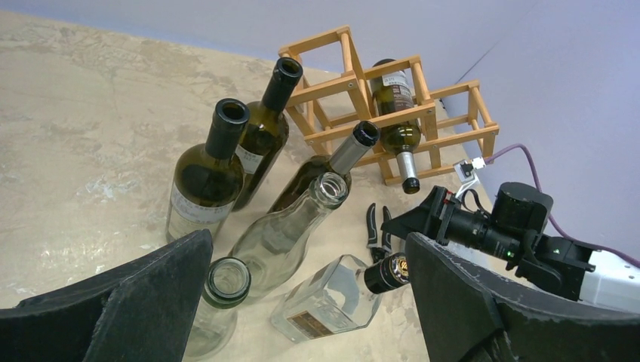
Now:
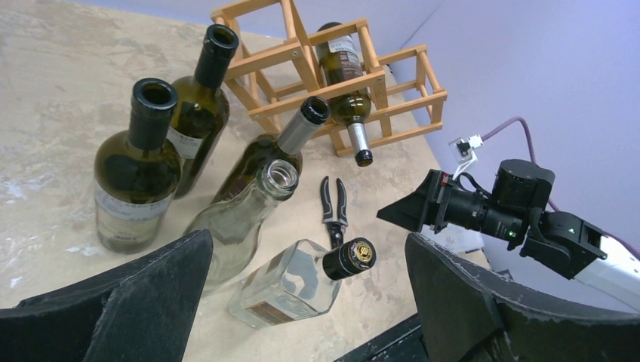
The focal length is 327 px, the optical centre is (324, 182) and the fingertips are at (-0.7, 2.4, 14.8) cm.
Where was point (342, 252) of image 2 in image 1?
[383, 265]
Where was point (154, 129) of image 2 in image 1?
[227, 141]
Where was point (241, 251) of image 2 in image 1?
[287, 261]
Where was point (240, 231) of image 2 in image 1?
[288, 242]
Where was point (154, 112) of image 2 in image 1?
[230, 126]
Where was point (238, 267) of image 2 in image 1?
[283, 276]
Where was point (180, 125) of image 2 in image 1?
[246, 143]
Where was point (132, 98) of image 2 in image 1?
[214, 113]
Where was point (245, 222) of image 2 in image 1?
[294, 232]
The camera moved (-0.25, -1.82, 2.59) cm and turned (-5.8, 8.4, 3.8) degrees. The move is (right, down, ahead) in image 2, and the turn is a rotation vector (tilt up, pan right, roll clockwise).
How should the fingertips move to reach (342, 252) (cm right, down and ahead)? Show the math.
Same point in image 1: (383, 265)
Lens distortion: small
Without the rotation = (383, 265) rotated by (5.8, -8.4, -3.8) degrees = (338, 227)
Disparity in y = 227 - 252 = -25 px
Pixels from centre = 227 - 182 = 45 px
Depth = (focal length × move down - pixels from centre × move ahead) / disparity = (327 × (-1.82) - 45 × 2.59) / (-25) = (-595.14 - 116.55) / (-25) = -711.69 / (-25) = 28.5 cm
Right of the camera = (x - centre x) × depth / focal length = (342 - 324) × 28.5 / 327 = 1.6 cm
Down from the camera = (y - centre y) × depth / focal length = (252 - 182) × 28.5 / 327 = 6.1 cm
From the fingertips = (right, down, depth) - fingertips = (1.6, 6.1, 28.5) - (-0.7, 2.4, 14.8) = (2.3, 3.7, 13.7) cm
Would closing now pinch that exact spot? no
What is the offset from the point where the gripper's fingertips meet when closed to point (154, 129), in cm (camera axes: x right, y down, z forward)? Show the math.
Same point in image 1: (227, 141)
Lens distortion: small
Without the rotation = (227, 141) rotated by (5.8, -8.4, -3.8) degrees = (166, 112)
Disparity in y = 112 - 129 = -17 px
Pixels from centre = 112 - 182 = -70 px
Depth = (focal length × move down - pixels from centre × move ahead) / disparity = (327 × (-1.82) - (-70) × 2.59) / (-17) = (-595.14 - (-181.3)) / (-17) = -413.84 / (-17) = 24.3 cm
Right of the camera = (x - centre x) × depth / focal length = (154 - 324) × 24.3 / 327 = -12.6 cm
Down from the camera = (y - centre y) × depth / focal length = (129 - 182) × 24.3 / 327 = -3.9 cm
From the fingertips = (right, down, depth) - fingertips = (-12.6, -3.9, 24.3) - (-0.7, 2.4, 14.8) = (-11.9, -6.3, 9.5) cm
Would closing now pinch that exact spot? no
